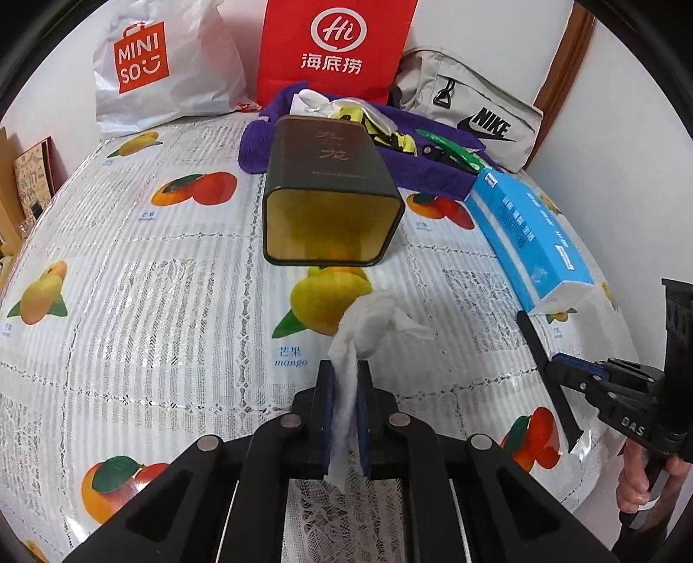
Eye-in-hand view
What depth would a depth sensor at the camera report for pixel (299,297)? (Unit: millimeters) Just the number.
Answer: 162
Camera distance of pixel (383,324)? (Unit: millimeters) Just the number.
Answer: 113
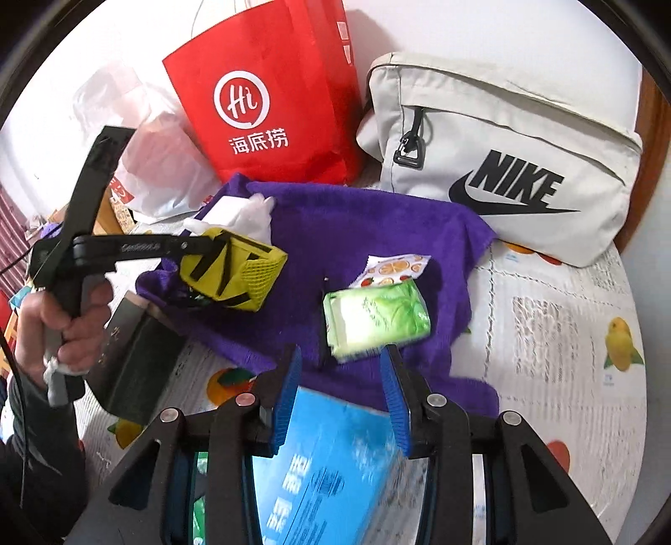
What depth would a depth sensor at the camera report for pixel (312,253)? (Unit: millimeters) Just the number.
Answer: 273
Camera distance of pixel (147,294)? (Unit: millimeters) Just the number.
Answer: 231
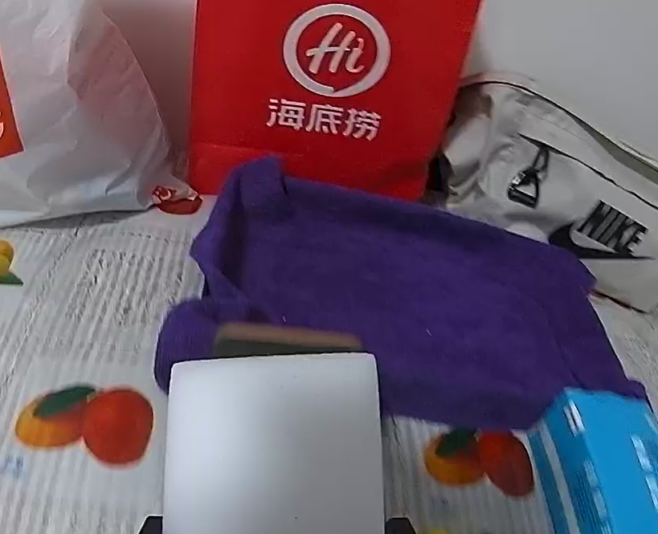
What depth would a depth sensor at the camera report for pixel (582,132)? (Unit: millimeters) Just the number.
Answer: 441
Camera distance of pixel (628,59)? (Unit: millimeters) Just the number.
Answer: 524
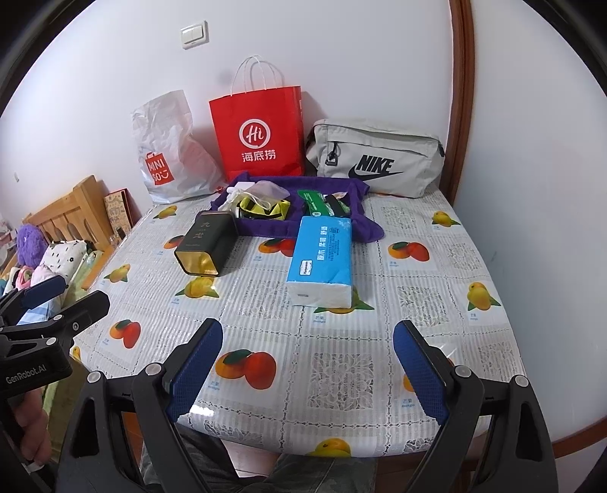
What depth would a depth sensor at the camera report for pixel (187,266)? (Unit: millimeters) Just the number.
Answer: 387
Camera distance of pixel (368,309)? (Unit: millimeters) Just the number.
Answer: 333
